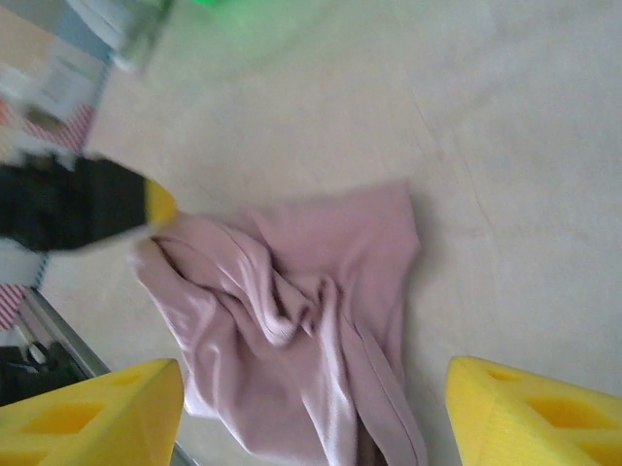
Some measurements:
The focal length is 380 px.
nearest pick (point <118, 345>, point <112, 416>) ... Point <112, 416>
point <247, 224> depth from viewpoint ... 302 millimeters
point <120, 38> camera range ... 533 millimeters
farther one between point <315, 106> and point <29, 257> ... Point <29, 257>
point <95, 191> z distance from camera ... 242 millimeters
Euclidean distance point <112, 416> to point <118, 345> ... 423 millimeters
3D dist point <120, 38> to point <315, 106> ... 386 millimeters
